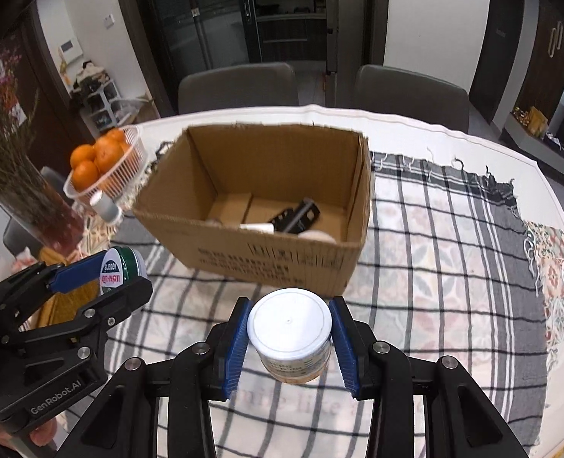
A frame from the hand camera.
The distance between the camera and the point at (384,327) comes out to 26.3 centimeters.
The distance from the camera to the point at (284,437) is 19.8 centimeters.
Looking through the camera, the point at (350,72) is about 129.8 centimeters away.
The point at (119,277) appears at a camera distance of 12.1 centimeters.
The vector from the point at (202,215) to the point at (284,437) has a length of 33.8 centimeters.
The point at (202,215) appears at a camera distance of 36.1 centimeters.
